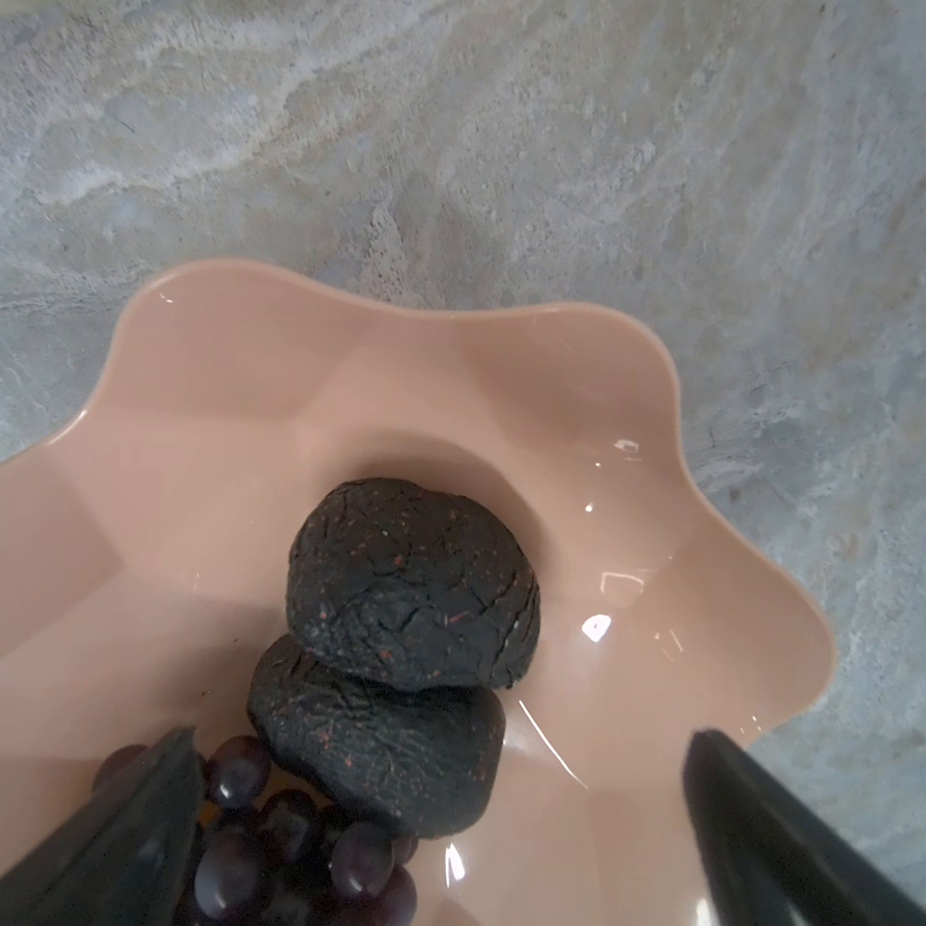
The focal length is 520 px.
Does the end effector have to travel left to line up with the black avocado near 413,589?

Yes.

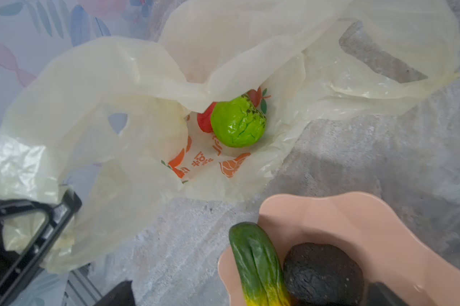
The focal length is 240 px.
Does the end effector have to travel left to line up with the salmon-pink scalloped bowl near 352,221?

No.

